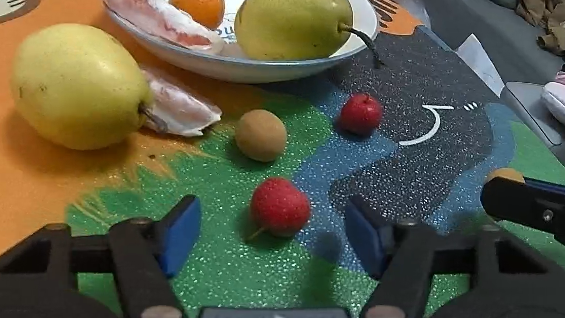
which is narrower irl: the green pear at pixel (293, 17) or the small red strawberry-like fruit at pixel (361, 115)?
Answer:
The small red strawberry-like fruit.
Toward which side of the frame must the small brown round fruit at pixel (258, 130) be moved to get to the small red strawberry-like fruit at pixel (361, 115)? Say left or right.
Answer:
Right.
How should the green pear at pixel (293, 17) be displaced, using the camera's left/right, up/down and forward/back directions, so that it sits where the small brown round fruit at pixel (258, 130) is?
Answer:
0.7 inches to the left; 2.4 inches down; 0.6 inches back.
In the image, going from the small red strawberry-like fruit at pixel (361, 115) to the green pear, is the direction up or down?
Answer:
Up.
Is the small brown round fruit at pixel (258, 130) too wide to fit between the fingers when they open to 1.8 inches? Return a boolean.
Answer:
False
